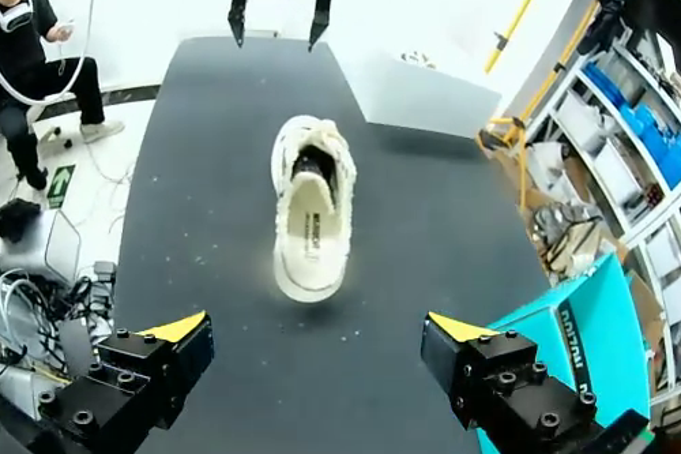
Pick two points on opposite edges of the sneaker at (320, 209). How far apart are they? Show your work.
Physical size ≈ 7.9 cm
Edges: (277, 209), (352, 209)
Apparent size = 352 - 277 = 75 px
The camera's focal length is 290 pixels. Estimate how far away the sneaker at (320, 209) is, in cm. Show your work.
Depth = focal length * physical size / apparent size = 290 * 7.9 / 75 = 30.5 cm
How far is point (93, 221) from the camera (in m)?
0.995
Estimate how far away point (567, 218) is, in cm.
122.5
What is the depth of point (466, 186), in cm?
48.6
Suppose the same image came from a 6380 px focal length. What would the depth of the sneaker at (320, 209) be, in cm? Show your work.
Depth = focal length * physical size / apparent size = 6380 * 7.9 / 75 = 672.0 cm
